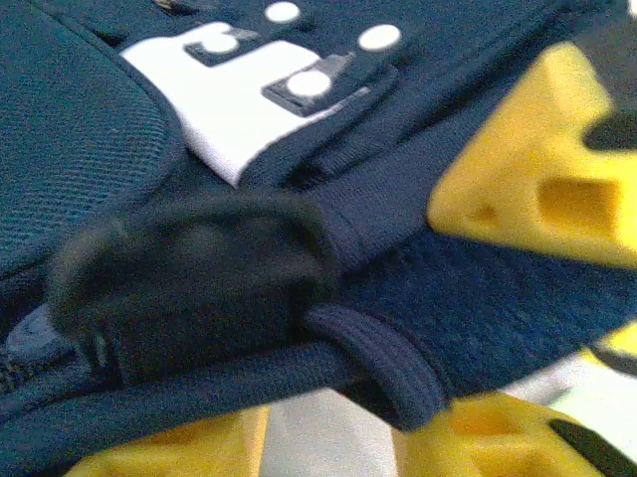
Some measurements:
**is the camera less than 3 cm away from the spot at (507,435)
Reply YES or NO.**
NO.

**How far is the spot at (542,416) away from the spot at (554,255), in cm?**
2.7 cm.

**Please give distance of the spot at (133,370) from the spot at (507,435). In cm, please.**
6.1 cm.

